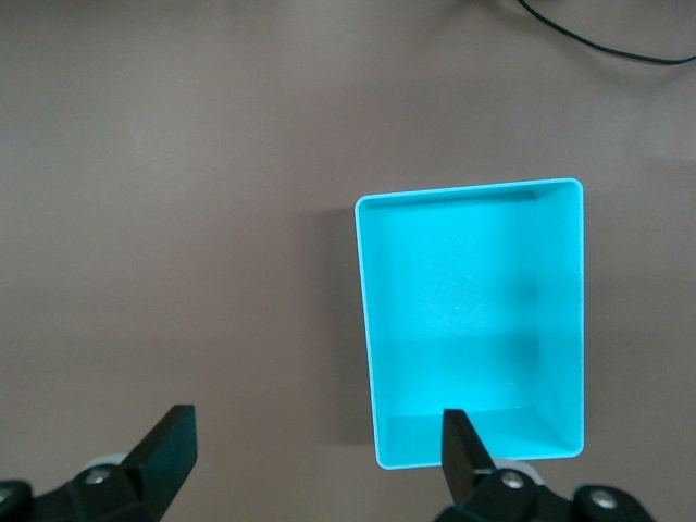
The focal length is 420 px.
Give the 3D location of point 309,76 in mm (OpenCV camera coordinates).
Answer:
(-52, -233, 526)

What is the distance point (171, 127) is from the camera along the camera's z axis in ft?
1.773

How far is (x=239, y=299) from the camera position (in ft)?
1.882

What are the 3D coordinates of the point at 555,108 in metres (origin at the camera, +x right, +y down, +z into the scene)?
(0.256, -0.193, 0.522)

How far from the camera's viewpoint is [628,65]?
512 millimetres

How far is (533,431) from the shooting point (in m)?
0.542

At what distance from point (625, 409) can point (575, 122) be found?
1.308ft

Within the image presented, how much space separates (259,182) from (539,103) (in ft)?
1.209

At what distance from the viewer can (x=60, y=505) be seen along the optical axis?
0.324ft

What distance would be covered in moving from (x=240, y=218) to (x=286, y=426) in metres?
0.303

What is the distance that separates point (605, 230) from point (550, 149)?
12.8 centimetres

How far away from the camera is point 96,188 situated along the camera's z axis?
1.823 feet

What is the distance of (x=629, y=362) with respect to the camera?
57.1cm

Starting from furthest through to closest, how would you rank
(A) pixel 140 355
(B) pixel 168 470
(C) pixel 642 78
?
1. (A) pixel 140 355
2. (C) pixel 642 78
3. (B) pixel 168 470

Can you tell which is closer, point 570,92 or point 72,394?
point 570,92

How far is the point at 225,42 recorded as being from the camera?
0.522 metres

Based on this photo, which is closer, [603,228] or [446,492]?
[603,228]

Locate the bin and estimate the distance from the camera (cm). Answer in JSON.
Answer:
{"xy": [468, 306], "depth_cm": 56.7}
